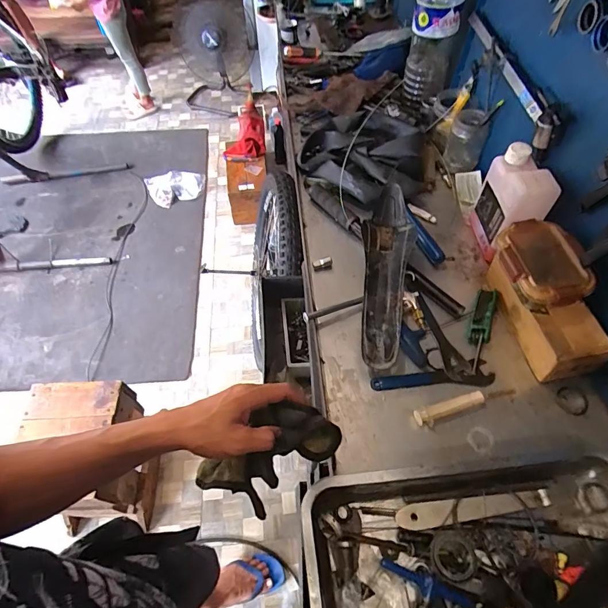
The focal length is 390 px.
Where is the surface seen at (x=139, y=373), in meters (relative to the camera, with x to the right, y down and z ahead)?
(-0.650, 0.277, 1.536)

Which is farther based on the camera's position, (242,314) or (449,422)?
(242,314)

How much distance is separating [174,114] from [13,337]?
1.591 m

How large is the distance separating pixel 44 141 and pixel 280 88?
4.551 feet

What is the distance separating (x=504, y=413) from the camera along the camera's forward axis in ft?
1.948

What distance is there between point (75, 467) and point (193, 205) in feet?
5.891

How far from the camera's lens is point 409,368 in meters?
0.630

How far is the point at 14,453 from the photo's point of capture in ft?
1.223

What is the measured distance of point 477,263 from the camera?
75.0 cm

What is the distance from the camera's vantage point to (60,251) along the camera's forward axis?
181.3 centimetres

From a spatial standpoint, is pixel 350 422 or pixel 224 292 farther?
pixel 224 292

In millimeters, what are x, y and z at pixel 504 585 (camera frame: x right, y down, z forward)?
(221, 310, 426)

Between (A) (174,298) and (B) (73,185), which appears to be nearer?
(A) (174,298)

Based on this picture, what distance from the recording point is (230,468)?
43.5 centimetres

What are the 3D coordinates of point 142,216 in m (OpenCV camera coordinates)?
(-0.811, -0.438, 1.951)

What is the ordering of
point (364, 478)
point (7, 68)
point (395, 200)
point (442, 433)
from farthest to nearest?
1. point (7, 68)
2. point (395, 200)
3. point (442, 433)
4. point (364, 478)

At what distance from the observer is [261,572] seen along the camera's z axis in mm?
1157

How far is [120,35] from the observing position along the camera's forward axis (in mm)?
2021

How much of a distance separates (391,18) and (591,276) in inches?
46.28

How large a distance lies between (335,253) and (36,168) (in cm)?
206.7

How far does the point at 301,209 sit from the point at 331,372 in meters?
0.382

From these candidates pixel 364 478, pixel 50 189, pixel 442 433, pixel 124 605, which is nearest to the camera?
pixel 124 605

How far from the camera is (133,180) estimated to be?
209.7cm
